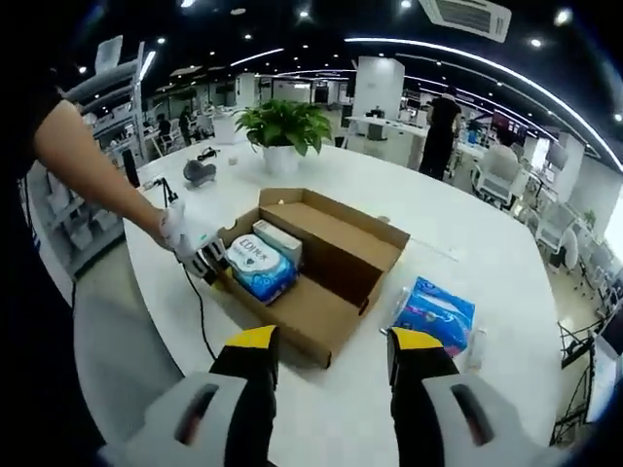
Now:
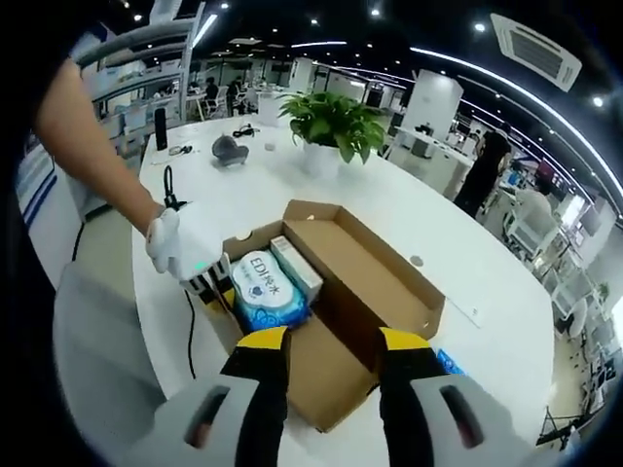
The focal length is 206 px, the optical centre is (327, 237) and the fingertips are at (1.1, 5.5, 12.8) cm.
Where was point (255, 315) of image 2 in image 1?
[252, 280]
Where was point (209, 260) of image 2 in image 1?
[211, 233]
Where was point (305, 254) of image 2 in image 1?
[282, 227]
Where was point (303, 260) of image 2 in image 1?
[282, 232]
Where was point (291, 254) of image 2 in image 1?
[271, 230]
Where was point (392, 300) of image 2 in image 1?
[366, 247]
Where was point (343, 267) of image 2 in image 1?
[315, 228]
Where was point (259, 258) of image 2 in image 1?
[246, 239]
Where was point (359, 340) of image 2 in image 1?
[346, 285]
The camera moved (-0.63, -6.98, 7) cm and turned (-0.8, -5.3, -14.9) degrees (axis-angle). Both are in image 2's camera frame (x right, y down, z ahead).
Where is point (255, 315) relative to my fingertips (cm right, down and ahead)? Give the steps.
Match in image 1: (252, 280)
Lens distortion: too large to triangulate
Depth ≈ 25.1 cm
Right of the camera ≈ -9.7 cm
Down from the camera ≈ 10.5 cm
Offset = (right, down, depth) - fingertips = (-9.7, 10.5, 25.1) - (1.1, 5.5, 12.8) = (-10.8, 5.0, 12.3) cm
Between the fingers? no
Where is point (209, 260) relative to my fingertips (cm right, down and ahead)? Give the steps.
Match in image 1: (211, 233)
Lens distortion: too large to triangulate
Depth ≈ 18.0 cm
Right of the camera ≈ -11.7 cm
Down from the camera ≈ 2.2 cm
Offset = (right, down, depth) - fingertips = (-11.7, 2.2, 18.0) - (1.1, 5.5, 12.8) = (-12.8, -3.3, 5.2) cm
Between the fingers? no
